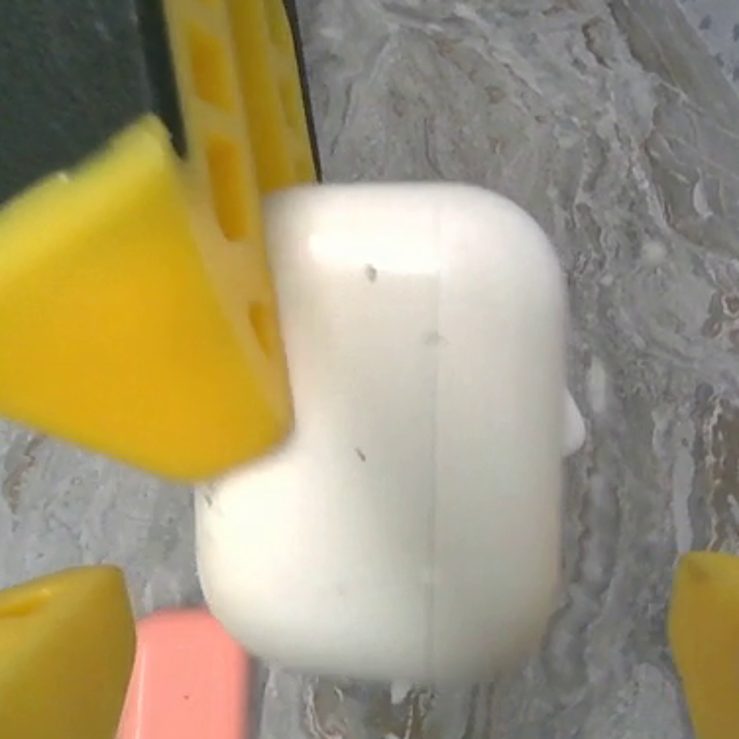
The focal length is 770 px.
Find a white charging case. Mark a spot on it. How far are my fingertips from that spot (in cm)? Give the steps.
Where the fingertips would meet: pixel (401, 595), depth ~ 9.4 cm
White charging case: pixel (386, 549), depth ~ 8.4 cm
Ahead = object depth - fingertip depth = 8.4 - 9.4 = -1.0 cm
Right of the fingertips ~ -0.2 cm
Down from the fingertips ~ -0.9 cm
Distance = sqrt(ahead**2 + right**2 + down**2) = sqrt((-1.0)**2 + (-0.2)**2 + (-0.9)**2) = 1.4 cm
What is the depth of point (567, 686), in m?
0.327
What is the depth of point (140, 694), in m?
0.258
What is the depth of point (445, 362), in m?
0.080
